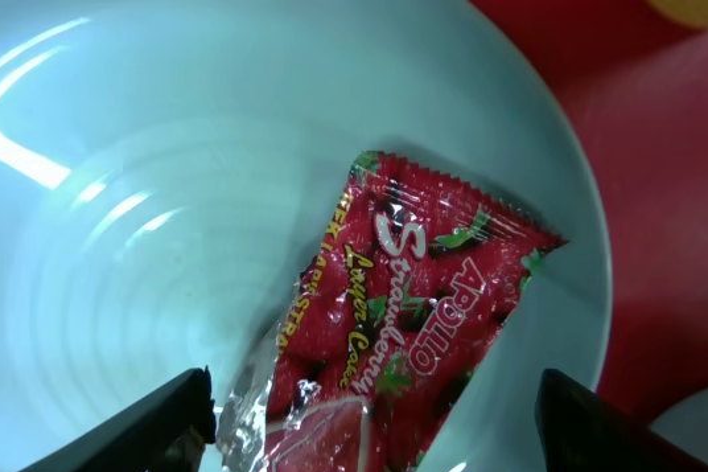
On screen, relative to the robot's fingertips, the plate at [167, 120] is higher.
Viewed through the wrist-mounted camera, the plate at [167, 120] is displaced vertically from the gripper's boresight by 5.4 centimetres up.
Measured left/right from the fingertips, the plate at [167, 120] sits 4.7 centimetres left.
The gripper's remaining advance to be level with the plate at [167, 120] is 2.8 centimetres.
